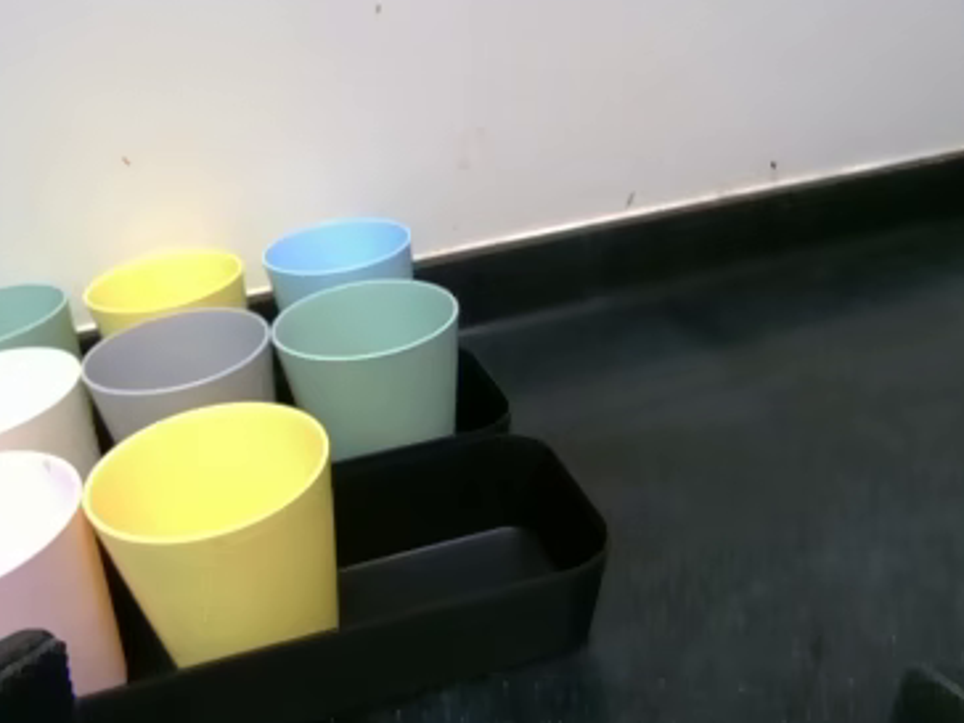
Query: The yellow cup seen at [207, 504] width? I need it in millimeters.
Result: About 64 millimeters, judging by the image.
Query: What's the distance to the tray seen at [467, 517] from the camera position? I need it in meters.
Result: The camera is 0.348 meters from the tray seen at [467, 517].
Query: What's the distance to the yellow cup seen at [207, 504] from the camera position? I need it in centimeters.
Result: It's about 29.5 centimeters away.
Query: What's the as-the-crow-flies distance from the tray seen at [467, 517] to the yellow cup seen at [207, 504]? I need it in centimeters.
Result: 10.6 centimeters
